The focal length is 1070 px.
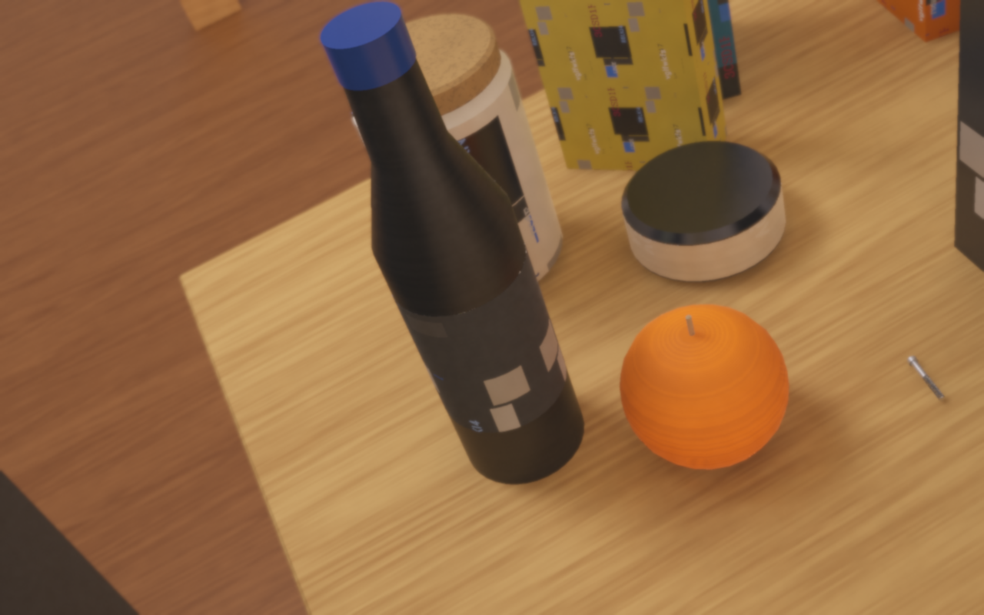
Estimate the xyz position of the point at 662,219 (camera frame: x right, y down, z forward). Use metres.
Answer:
(0.089, -0.046, 0.558)

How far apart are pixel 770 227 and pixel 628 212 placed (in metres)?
0.07

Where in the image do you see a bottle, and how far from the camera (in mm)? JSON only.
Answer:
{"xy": [454, 260], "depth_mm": 411}

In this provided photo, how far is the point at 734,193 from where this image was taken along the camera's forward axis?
0.56 meters

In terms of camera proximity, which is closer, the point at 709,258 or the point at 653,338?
the point at 653,338

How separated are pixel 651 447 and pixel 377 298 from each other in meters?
0.23

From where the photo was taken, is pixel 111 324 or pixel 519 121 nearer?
pixel 519 121

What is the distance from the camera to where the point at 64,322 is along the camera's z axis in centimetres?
181.3

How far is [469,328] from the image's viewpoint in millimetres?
433

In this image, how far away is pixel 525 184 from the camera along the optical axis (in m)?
0.56

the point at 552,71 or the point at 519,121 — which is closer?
the point at 519,121

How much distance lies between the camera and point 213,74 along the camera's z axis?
2328 millimetres

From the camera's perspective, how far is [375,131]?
38.7 centimetres

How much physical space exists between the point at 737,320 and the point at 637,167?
8.35 inches

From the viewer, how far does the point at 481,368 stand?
44.9 cm

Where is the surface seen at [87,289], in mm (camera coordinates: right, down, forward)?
(-707, -32, 1866)

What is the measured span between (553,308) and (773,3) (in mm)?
310

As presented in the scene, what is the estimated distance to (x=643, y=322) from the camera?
1.830 feet
